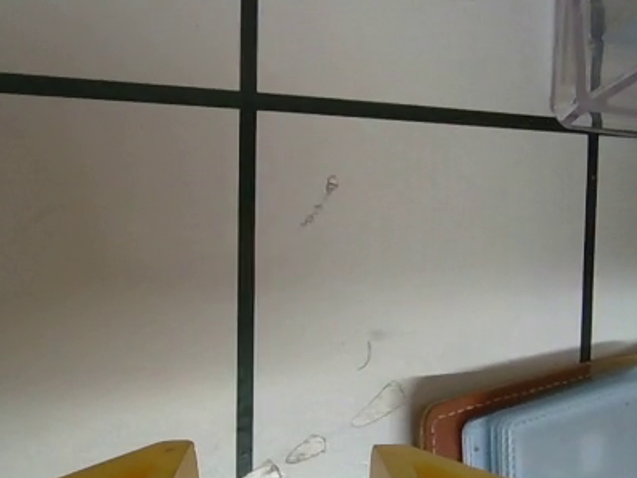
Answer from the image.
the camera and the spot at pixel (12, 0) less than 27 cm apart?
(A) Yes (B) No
A
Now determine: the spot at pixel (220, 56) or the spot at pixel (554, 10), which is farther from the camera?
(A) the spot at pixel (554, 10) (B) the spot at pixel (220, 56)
A
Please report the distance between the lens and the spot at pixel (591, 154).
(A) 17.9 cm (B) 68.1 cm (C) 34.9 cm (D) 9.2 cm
A
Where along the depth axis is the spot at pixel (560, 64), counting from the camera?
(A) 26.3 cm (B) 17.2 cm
B
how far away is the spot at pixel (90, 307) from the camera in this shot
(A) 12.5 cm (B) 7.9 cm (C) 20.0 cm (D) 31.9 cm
A
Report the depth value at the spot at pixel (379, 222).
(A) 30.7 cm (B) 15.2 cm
B
